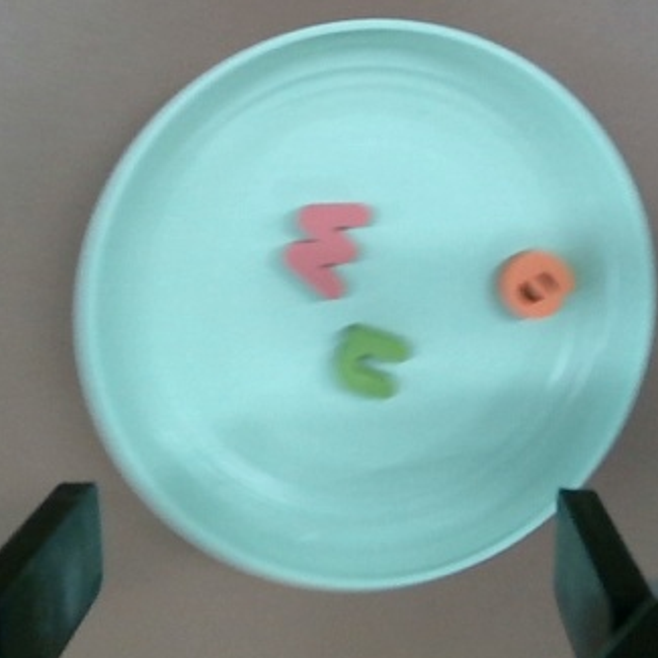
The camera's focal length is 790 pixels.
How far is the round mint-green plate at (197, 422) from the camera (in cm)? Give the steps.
Real size ~ 20.1 cm
Opposite edges: (75, 305), (654, 305)
Size in pixels = 654 - 75 = 579 px
Distance = focal length * real size / size in pixels = 790 * 20.1 / 579 = 27.4 cm
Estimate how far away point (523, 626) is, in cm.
31.8
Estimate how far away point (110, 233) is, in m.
0.252
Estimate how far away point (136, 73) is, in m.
0.274
